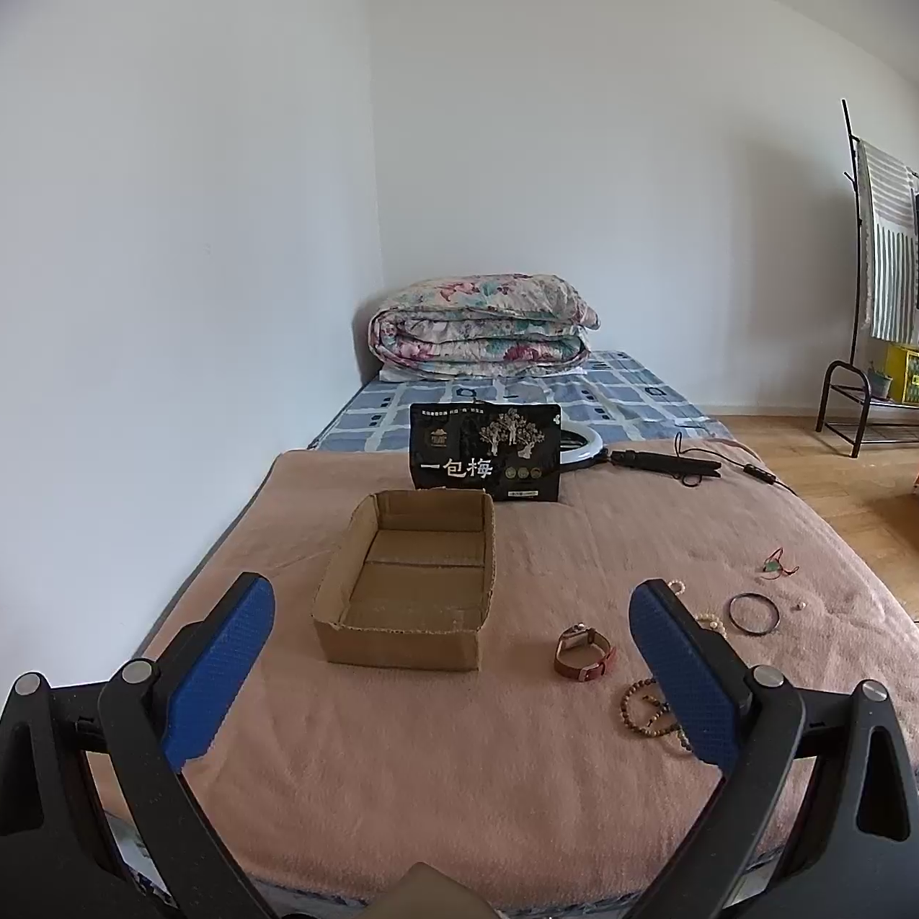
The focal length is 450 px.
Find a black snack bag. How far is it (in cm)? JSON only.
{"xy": [503, 450], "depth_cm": 68.3}
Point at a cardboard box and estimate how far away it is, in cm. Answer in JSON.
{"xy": [407, 587], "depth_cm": 51.4}
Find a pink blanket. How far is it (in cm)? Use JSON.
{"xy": [507, 775], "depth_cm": 28.9}
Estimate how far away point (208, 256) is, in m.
0.577
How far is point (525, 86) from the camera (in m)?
1.394
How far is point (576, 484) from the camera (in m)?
0.731
